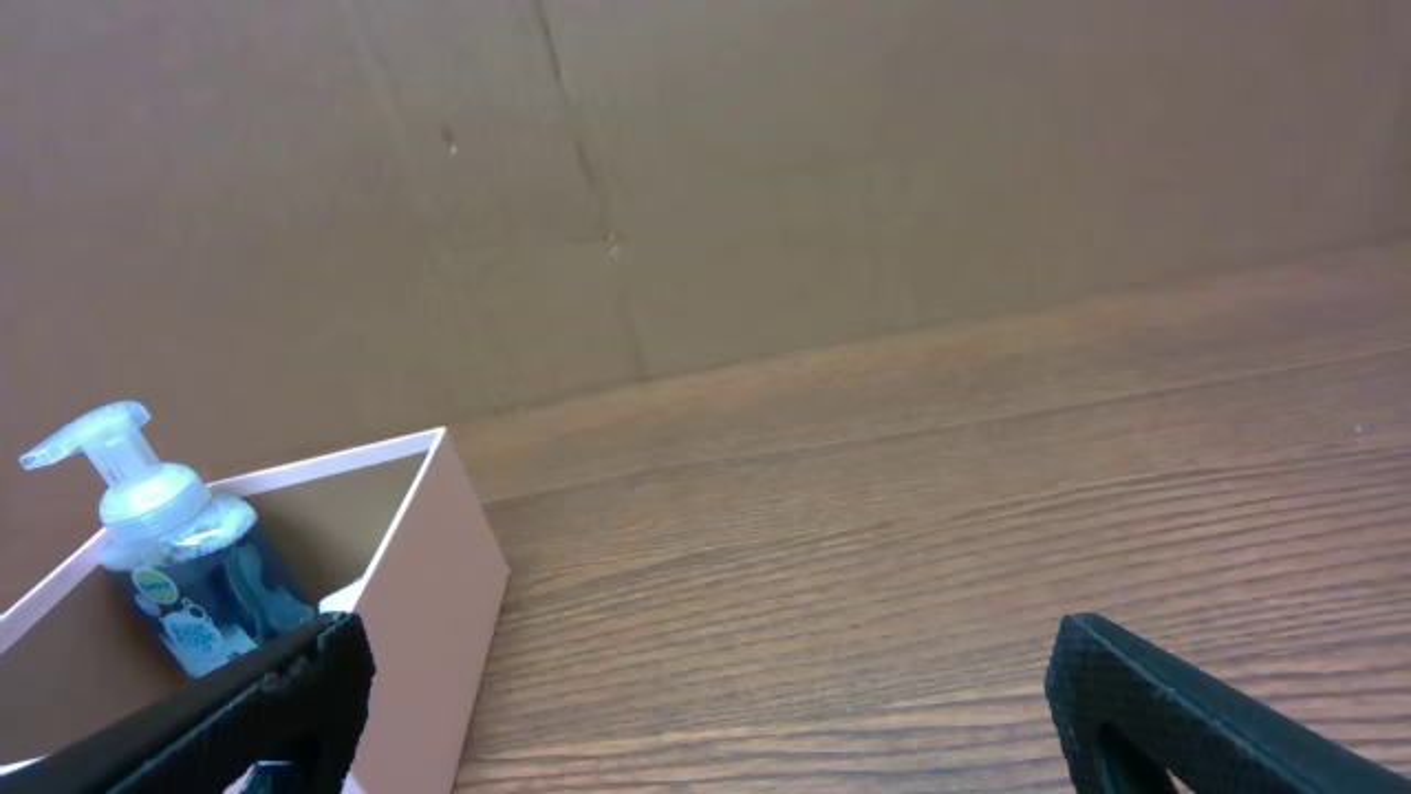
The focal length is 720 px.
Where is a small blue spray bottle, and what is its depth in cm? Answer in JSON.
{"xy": [188, 552], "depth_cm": 35.1}
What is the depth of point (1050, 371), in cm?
50.2
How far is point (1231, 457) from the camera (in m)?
0.378
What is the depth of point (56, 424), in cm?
69.6
